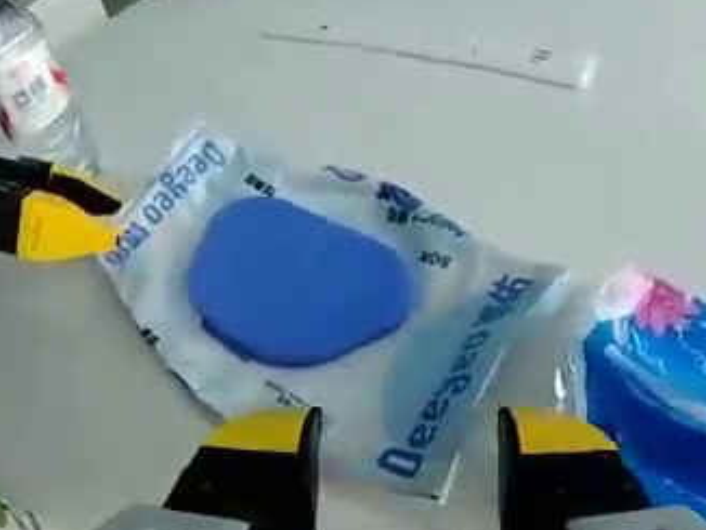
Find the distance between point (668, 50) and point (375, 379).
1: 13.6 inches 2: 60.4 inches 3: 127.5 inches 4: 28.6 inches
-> 1
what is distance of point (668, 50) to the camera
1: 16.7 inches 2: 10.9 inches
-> 2
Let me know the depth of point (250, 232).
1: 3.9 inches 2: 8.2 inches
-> 2
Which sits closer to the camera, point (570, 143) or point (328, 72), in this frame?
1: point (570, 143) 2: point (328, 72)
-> 1
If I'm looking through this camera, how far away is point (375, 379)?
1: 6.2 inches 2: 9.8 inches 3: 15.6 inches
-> 1
